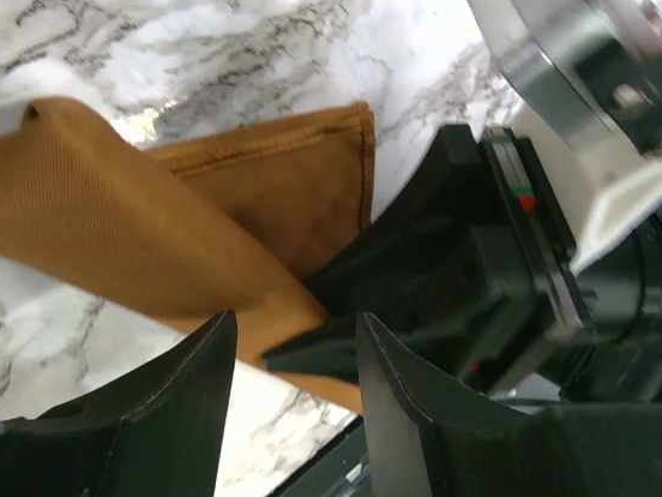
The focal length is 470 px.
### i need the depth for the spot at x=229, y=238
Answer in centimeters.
Approximately 15.9 centimeters.

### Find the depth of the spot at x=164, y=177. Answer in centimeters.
Close to 14.2 centimeters.

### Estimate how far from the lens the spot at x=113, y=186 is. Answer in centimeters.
About 12.5 centimeters.

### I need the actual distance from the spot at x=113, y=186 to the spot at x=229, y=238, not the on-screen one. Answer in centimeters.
About 4.4 centimeters.

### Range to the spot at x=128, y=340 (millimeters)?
Somewhere near 184 millimeters.

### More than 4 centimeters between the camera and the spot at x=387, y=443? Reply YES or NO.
YES

